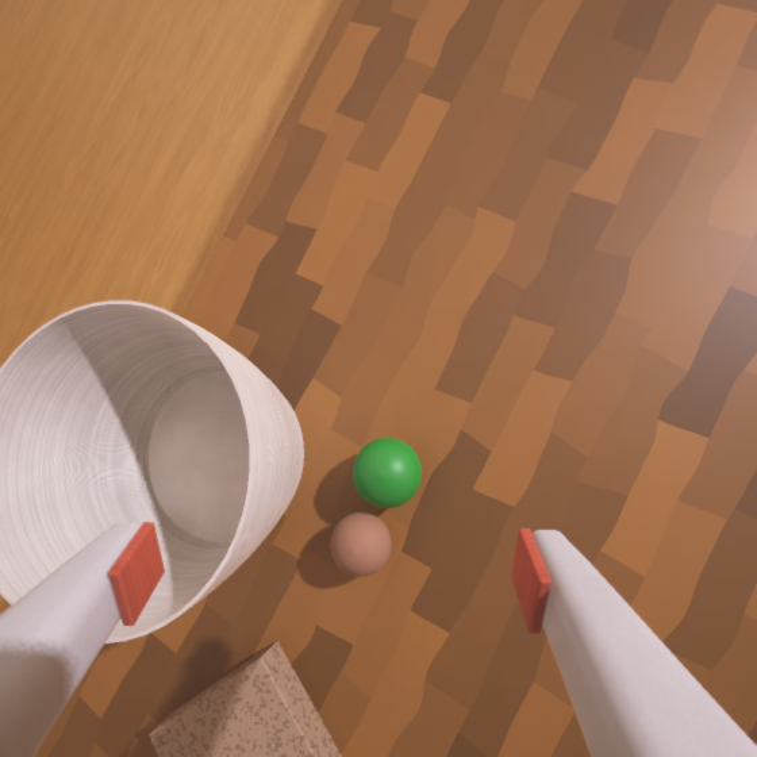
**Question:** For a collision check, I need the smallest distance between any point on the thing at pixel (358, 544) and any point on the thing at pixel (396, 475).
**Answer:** 0.6 centimeters

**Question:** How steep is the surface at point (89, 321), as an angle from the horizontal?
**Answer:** 86°

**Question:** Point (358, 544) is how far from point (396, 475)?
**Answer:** 3.8 centimeters

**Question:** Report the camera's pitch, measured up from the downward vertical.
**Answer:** 14°

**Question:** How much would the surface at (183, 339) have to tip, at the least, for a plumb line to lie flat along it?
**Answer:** 11°

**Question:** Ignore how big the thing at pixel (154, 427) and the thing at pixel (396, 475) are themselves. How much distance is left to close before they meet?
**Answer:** 2.8 centimeters

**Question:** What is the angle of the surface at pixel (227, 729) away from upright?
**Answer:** 90°

